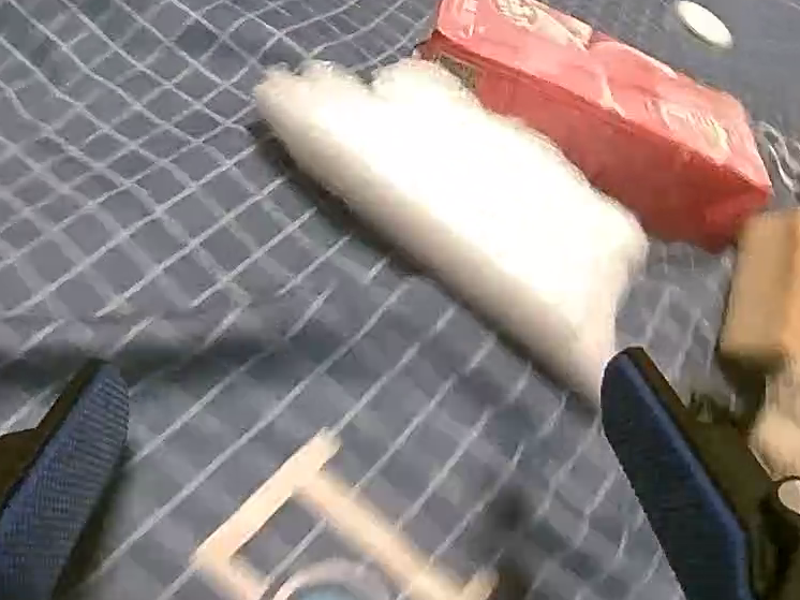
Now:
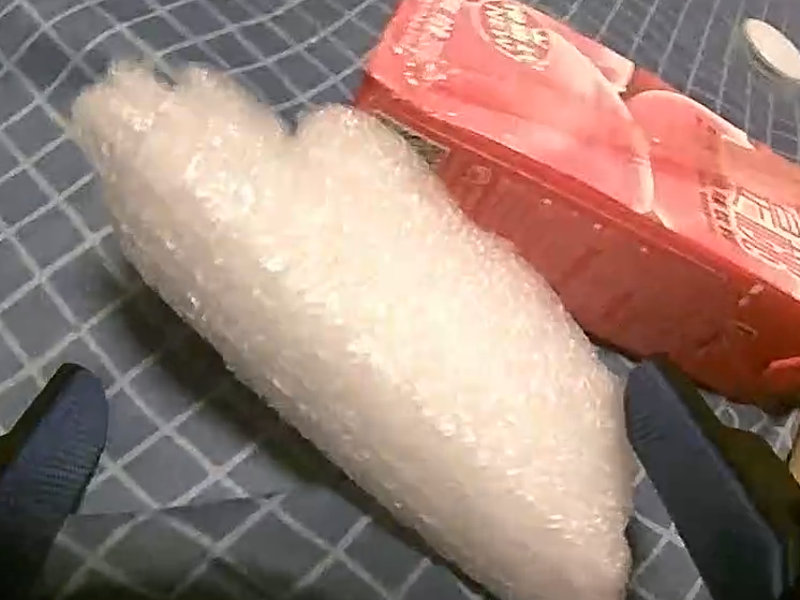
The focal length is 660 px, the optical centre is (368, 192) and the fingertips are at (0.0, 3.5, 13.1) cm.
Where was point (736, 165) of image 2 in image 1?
[667, 87]
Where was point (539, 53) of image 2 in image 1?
[531, 20]
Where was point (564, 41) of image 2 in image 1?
[545, 14]
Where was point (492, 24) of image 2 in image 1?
[500, 4]
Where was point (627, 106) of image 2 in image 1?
[589, 51]
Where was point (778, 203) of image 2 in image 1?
[697, 108]
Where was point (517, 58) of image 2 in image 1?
[518, 23]
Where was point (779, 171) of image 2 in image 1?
[698, 91]
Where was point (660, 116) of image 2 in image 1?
[612, 57]
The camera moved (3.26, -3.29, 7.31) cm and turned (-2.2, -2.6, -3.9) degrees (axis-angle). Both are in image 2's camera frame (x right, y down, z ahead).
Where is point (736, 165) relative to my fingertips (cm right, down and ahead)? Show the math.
Match in image 1: (667, 87)
Lens distortion: too large to triangulate
Depth by eye ~ 14.3 cm
Right of the camera ~ 9.0 cm
Down from the camera ~ -0.6 cm
From the fingertips = (right, down, depth) - fingertips = (9.0, -0.6, 14.3) - (0.0, 3.5, 13.1) = (9.0, -4.1, 1.2) cm
Between the fingers? no
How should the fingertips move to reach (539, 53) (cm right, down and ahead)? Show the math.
Match in image 1: (531, 20)
Lens distortion: too large to triangulate
Depth by eye ~ 14.2 cm
Right of the camera ~ 3.8 cm
Down from the camera ~ -3.1 cm
From the fingertips = (right, down, depth) - fingertips = (3.8, -3.1, 14.2) - (0.0, 3.5, 13.1) = (3.8, -6.6, 1.1) cm
Between the fingers? no
